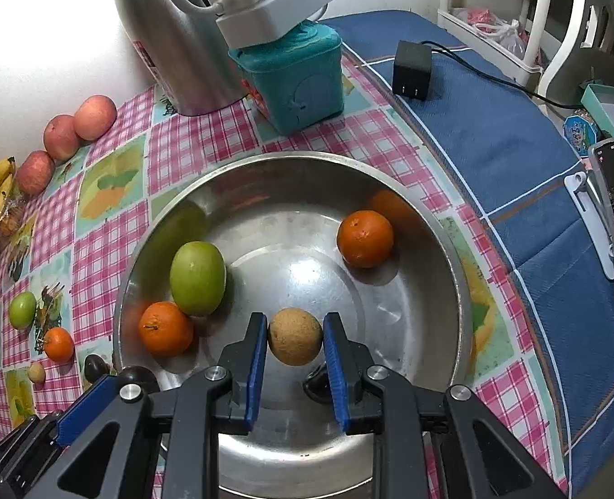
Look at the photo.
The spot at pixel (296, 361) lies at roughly 11 cm from the camera.
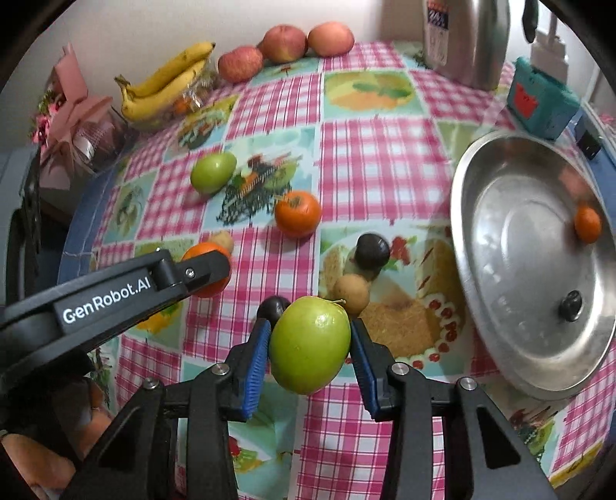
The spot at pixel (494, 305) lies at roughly 14 cm from the camera.
